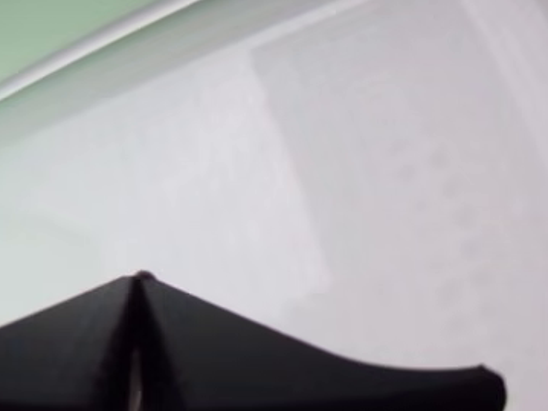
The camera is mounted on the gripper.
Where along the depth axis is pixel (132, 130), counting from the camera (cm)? About 73.8 cm from the camera.
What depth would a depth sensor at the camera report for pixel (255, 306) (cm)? About 69.9 cm from the camera.
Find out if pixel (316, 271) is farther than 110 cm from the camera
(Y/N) N.
